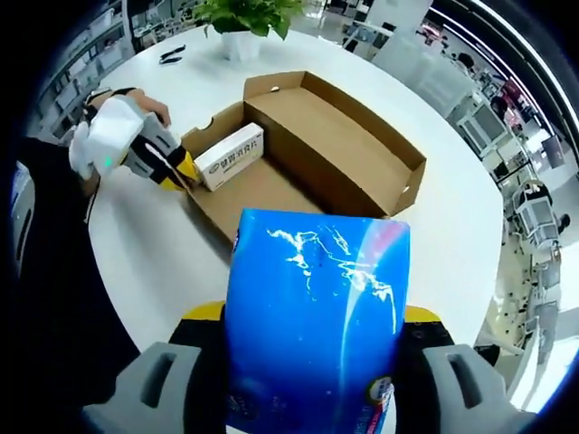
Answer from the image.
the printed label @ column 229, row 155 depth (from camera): 25.9 centimeters
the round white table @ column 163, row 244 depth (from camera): 24.9 centimeters
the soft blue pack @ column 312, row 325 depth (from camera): 7.1 centimeters
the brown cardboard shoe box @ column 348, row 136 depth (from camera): 28.7 centimeters
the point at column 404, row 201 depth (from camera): 22.8 centimeters
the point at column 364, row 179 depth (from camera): 24.6 centimeters
